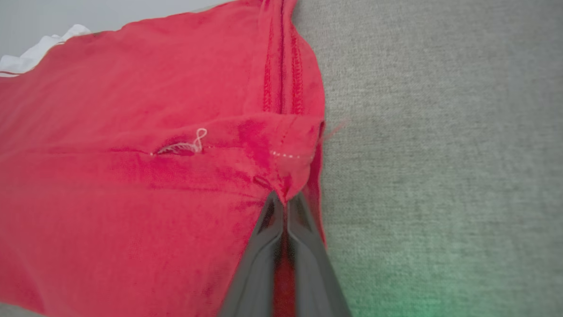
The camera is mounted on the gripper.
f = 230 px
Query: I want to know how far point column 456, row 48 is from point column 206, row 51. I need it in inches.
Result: 6.0
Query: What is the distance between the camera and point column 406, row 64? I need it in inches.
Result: 5.0
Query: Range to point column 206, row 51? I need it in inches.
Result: 6.5
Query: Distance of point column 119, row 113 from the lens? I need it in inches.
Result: 6.0
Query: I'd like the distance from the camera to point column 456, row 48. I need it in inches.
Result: 4.9
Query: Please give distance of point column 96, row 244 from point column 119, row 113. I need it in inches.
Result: 3.3
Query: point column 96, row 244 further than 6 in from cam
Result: no
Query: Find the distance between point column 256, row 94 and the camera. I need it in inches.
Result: 5.0
